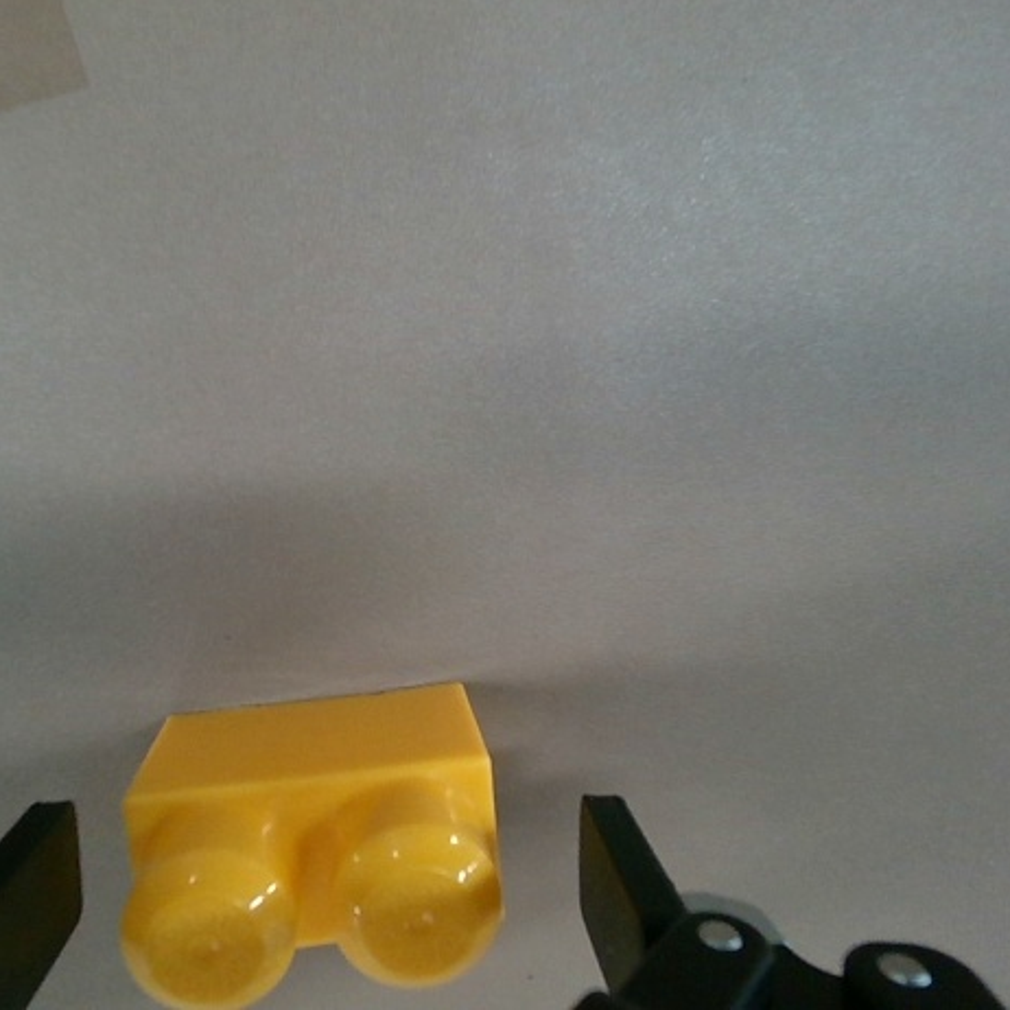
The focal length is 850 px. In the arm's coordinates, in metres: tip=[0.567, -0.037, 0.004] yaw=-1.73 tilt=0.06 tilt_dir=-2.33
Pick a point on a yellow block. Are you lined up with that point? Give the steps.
Yellow block: at (315, 849)
Going straight down, the gripper lands at: (334, 815)
Error right in the image ≈ -0.003 m
Error up in the image ≈ 0.005 m (measured in the arm's xy plane; from this camera angle, the point appears below the landing spot)
Image right, in the arm's axes = (cos(yaw), sin(yaw)) = (cos(-1.73), sin(-1.73)) = (-0.159, -0.987)
Image up, in the arm's axes = (-sin(yaw), cos(yaw)) = (0.987, -0.159)
Move = error right × image right + error up × image up = -0.003 × (-0.159, -0.987) + 0.005 × (0.987, -0.159) = (0.005, 0.002) m
Target = tip + move = (0.567, -0.037) + (0.005, 0.002) = (0.572, -0.035) m
Length of the move = √(0.005² + 0.002²) = 0.005 m
Lined up (within 0.02 m)? 0.005 < 0.02, so yes
